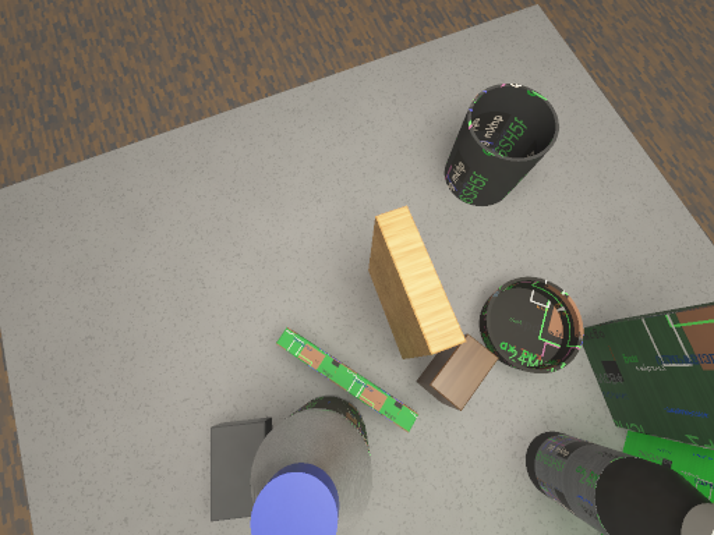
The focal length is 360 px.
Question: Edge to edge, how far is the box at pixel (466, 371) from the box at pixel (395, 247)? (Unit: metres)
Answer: 0.009 m

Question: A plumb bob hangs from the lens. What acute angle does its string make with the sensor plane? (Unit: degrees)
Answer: 75°

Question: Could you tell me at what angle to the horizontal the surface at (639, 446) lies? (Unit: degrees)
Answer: 90°

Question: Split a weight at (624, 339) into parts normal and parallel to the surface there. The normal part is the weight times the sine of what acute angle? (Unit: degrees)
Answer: 0°

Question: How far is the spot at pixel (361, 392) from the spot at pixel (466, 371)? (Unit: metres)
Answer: 0.076 m

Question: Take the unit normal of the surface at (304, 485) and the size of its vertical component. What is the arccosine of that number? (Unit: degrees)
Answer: 0°

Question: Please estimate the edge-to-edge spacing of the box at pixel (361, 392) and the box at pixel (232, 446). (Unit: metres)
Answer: 0.050 m

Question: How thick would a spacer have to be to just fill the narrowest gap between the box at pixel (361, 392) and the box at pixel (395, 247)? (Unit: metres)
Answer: 0.029 m

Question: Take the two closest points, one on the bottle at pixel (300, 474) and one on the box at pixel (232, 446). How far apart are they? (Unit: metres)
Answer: 0.015 m

